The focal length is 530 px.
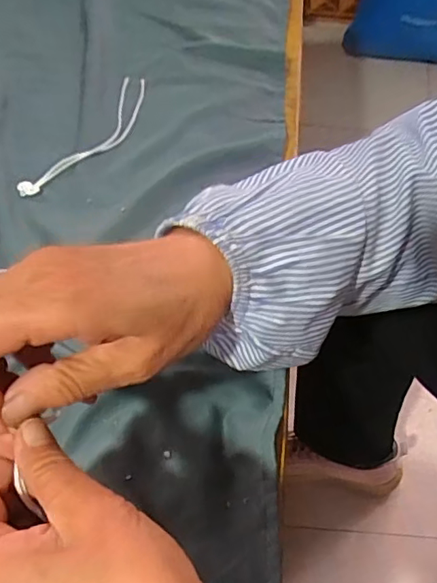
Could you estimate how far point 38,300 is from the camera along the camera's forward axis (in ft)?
0.735

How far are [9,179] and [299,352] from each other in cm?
34.6

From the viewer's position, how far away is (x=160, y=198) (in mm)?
508

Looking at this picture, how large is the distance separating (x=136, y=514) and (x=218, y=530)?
0.445ft

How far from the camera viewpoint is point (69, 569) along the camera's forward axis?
0.596ft

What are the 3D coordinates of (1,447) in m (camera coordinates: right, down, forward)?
(-0.094, 0.070, 0.237)

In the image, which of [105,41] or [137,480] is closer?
[137,480]

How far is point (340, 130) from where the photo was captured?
5.010 ft

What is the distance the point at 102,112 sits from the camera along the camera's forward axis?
600mm

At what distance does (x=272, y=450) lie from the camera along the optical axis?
1.133 feet

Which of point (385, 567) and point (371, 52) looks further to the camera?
point (371, 52)

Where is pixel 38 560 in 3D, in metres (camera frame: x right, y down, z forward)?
(-0.065, 0.098, 0.186)

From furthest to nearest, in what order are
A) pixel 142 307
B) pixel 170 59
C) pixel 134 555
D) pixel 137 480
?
pixel 170 59, pixel 137 480, pixel 142 307, pixel 134 555

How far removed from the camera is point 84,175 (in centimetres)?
54.2

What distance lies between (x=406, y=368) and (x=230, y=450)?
0.463 meters

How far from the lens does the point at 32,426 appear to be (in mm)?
239

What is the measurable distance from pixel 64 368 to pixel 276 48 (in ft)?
1.763

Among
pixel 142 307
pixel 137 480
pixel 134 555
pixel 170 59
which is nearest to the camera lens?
pixel 134 555

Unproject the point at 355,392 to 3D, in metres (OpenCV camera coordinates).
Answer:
(0.202, 0.151, 0.744)

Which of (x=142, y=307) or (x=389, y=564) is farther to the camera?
(x=389, y=564)

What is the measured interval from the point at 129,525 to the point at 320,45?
1.738 m

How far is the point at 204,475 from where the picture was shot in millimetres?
340

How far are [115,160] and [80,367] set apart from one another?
34.5cm
